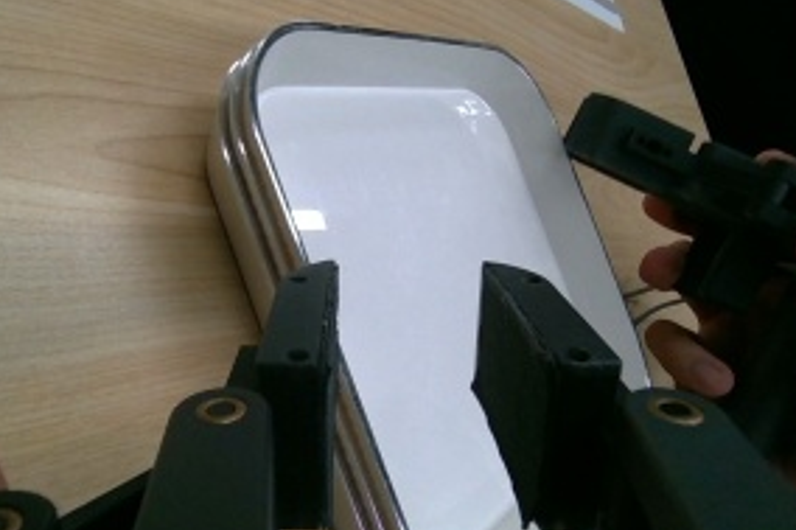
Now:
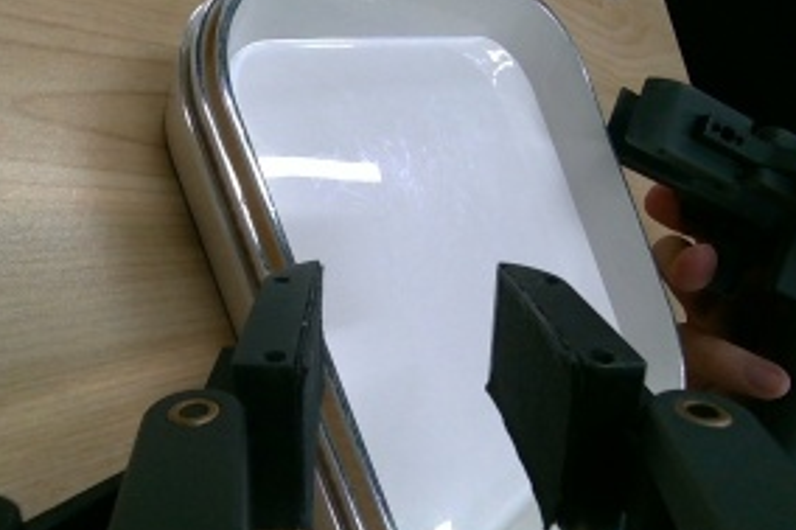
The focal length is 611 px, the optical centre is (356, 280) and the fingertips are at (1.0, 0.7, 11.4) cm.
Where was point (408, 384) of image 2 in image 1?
[407, 384]
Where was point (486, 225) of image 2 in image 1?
[468, 248]
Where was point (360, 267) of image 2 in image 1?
[365, 287]
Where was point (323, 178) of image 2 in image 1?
[334, 209]
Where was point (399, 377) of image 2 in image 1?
[400, 379]
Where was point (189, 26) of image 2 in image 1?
[228, 78]
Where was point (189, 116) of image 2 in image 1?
[227, 152]
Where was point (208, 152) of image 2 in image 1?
[243, 183]
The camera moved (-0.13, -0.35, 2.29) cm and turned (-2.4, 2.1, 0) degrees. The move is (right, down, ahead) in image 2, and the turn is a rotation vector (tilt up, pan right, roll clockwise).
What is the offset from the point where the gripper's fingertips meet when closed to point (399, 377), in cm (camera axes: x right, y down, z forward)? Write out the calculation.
Same point in image 1: (400, 379)
Lens distortion: small
With the camera's turn undone = (400, 379) rotated by (2.4, -2.1, 0) degrees = (377, 353)
Disparity in y = 353 - 377 = -24 px
Pixels from centre = 353 - 280 = 73 px
Depth = (focal length × move down - pixels from centre × move ahead) / disparity = (611 × (-0.35) - 73 × 2.29) / (-24) = (-213.85 - 167.17) / (-24) = -381.02 / (-24) = 15.9 cm
Right of the camera = (x - centre x) × depth / focal length = (399 - 356) × 15.9 / 611 = 1.1 cm
Down from the camera = (y - centre y) × depth / focal length = (377 - 280) × 15.9 / 611 = 2.5 cm
Offset = (right, down, depth) - fingertips = (1.1, 2.5, 15.9) - (1.0, 0.7, 11.4) = (0.1, 1.8, 4.5) cm
Would closing now pinch that exact spot? no
